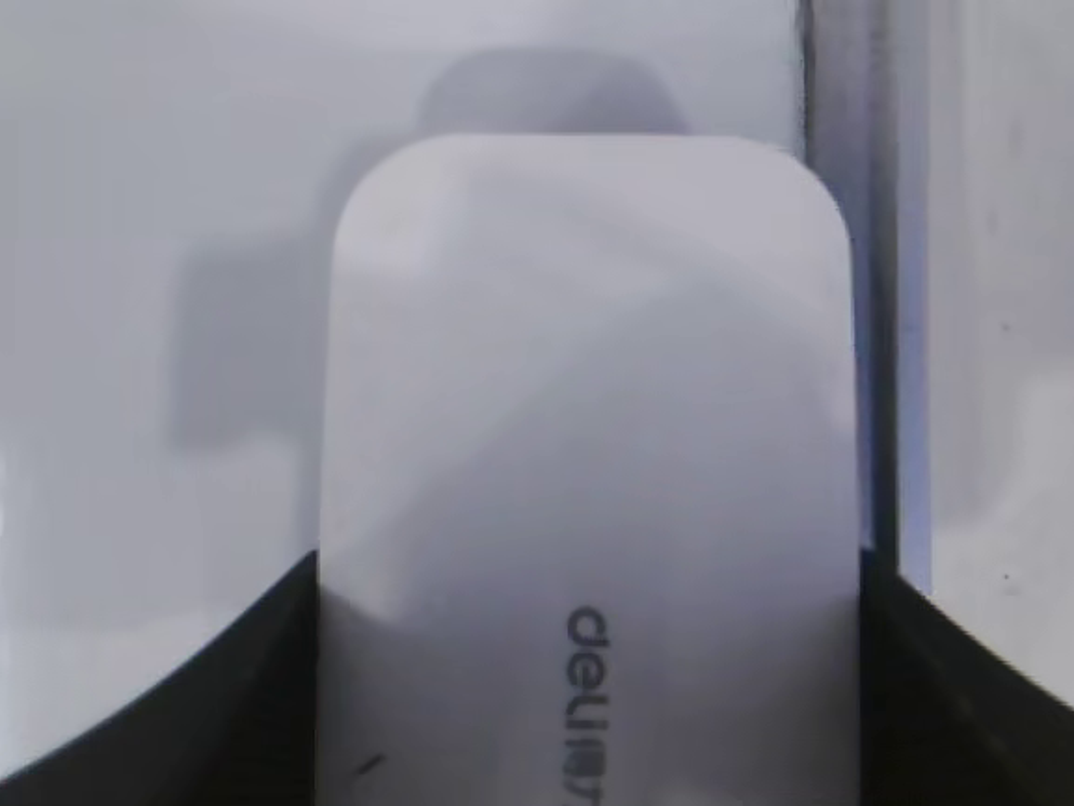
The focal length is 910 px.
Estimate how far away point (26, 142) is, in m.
0.150
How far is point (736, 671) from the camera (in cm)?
10.1
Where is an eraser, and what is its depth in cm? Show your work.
Pixel: (590, 429)
Opposite edges: (321, 513), (859, 513)
Span in the image = 859 - 321 = 538 px
Actual span ≈ 6.1 cm
Depth = focal length * actual span / span in the image = 910 * 6.1 / 538 = 10.3 cm
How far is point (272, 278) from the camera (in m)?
0.149
